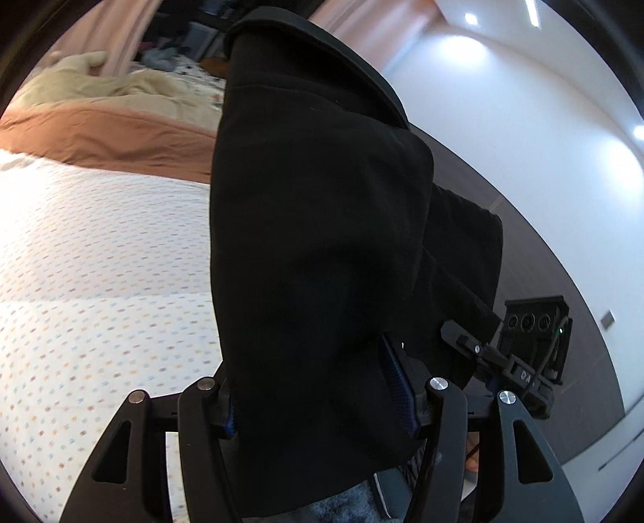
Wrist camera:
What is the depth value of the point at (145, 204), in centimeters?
54.4
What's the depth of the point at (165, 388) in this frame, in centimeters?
29.4
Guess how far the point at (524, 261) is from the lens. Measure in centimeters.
103.3
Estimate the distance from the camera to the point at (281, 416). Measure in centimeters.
8.8
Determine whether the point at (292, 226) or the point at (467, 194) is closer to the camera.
point at (292, 226)
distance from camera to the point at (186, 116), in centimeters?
69.1
